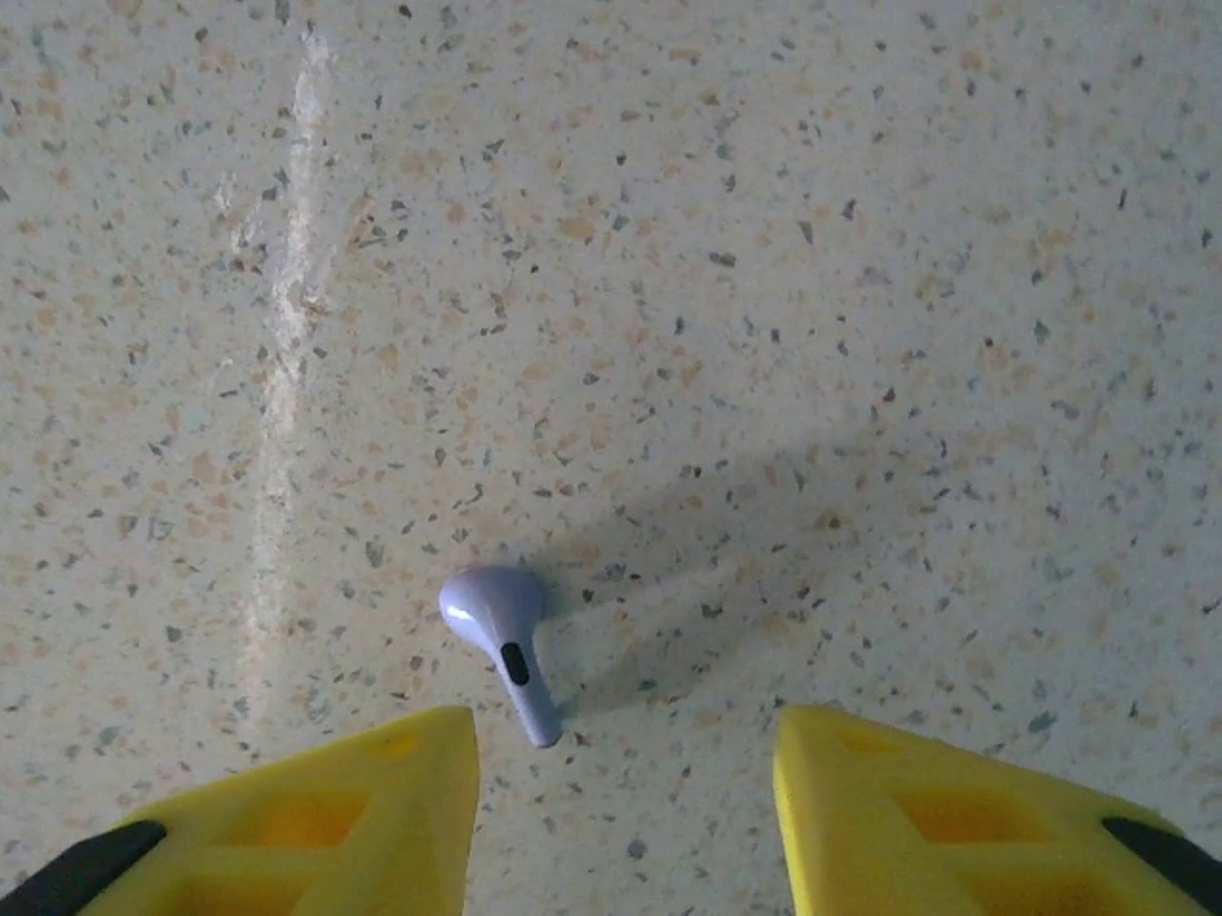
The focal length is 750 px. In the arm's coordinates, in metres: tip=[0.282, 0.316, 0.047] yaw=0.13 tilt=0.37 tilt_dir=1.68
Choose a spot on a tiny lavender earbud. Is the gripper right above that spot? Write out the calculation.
Tiny lavender earbud: at (489, 602)
Where the gripper would land: (622, 645)
Gap right in the picture ≈ -0.021 m
Gap up in the picture ≈ 0.012 m
Picture right, in the arm's axes = (cos(yaw), sin(yaw)) = (cos(0.13), sin(0.13)) = (0.992, 0.130)
Picture up, in the arm's axes = (-sin(yaw), cos(yaw)) = (-0.130, 0.992)
Move = gap right × picture right + gap up × picture up = -0.021 × (0.992, 0.130) + 0.012 × (-0.130, 0.992) = (-0.022, 0.009) m
New position = tip + move = (0.282, 0.316) + (-0.022, 0.009) = (0.260, 0.325) m
Distance to move = √((-0.022)² + 0.009²) = 0.024 m
Lined up (within 0.02 m)? 0.024 ≥ 0.02, so no
